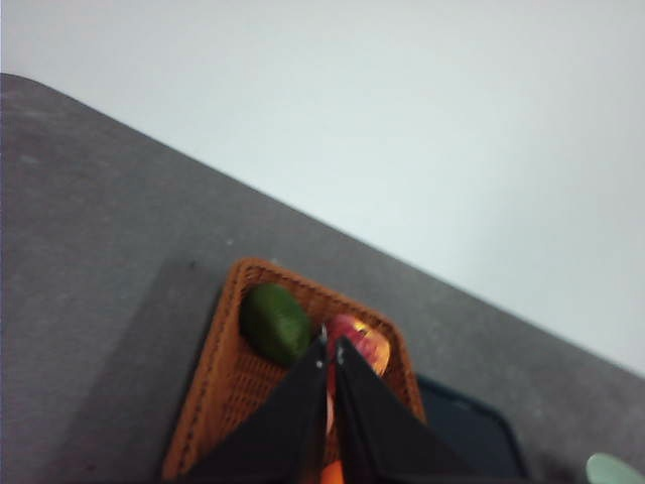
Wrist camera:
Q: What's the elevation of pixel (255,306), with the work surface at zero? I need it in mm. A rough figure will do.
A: 53
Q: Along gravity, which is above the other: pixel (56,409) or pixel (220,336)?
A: pixel (220,336)
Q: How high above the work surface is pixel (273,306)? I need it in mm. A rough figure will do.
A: 63
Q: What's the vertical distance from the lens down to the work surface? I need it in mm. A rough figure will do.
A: 302
